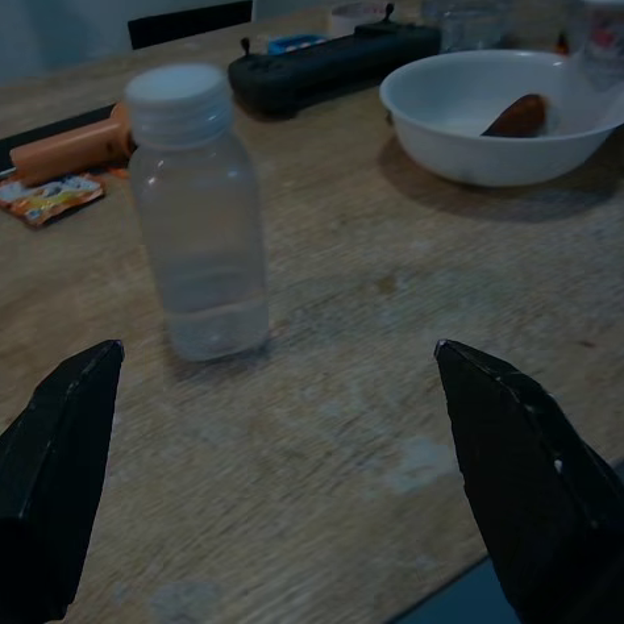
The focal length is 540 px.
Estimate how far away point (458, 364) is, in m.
0.098
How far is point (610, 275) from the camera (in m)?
0.287
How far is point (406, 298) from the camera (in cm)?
28.8
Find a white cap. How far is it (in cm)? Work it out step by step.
Position in the image: (179, 100)
Endpoints: (129, 115), (229, 97)
Size in the image = √((229 − 129)² + (115 − 97)²) = 102 px
Real size ≈ 3.6 cm
Distance from the camera = focal length × real size ÷ size in the image = 540 × 3.6 ÷ 102 = 19.1 cm
